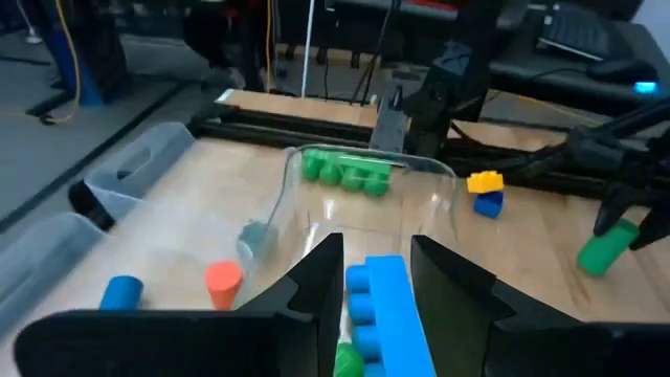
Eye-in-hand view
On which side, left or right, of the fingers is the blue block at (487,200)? right
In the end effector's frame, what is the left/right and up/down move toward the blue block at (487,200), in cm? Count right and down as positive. (18.2, 10.4)
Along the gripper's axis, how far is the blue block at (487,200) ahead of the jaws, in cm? 31.2
